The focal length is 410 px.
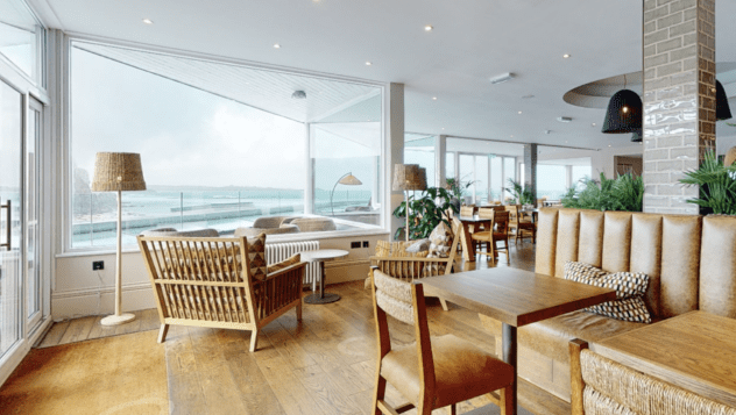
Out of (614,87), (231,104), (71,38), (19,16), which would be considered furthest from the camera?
(614,87)

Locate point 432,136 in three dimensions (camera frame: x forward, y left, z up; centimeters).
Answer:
(1026, -168, 180)

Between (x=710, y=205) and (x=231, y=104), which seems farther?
(x=231, y=104)

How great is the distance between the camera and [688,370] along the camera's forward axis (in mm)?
1026

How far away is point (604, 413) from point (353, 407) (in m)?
1.76

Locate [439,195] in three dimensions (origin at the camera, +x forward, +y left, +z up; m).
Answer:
(5.37, -0.98, 0.16)

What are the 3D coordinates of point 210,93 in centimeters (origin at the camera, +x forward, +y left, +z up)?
(543, 195, 144)

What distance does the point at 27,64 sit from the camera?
3656 millimetres

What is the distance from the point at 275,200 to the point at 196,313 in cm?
281

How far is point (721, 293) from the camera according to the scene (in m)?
1.88

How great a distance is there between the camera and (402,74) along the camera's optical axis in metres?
5.39

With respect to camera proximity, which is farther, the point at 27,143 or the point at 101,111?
the point at 101,111

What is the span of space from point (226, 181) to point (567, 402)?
4709 mm

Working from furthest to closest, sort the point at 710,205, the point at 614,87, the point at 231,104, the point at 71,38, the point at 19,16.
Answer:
the point at 614,87 > the point at 231,104 > the point at 71,38 > the point at 19,16 > the point at 710,205

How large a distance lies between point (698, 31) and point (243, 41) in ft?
12.9

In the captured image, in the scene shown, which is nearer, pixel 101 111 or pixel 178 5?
pixel 178 5

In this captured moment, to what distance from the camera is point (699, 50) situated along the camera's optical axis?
2441 millimetres

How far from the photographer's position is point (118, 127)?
4736mm

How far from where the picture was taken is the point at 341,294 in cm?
476

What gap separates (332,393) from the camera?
248cm

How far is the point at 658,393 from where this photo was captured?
67 centimetres

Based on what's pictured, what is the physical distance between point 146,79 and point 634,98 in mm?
5335

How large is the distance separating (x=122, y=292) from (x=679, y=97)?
5122 mm
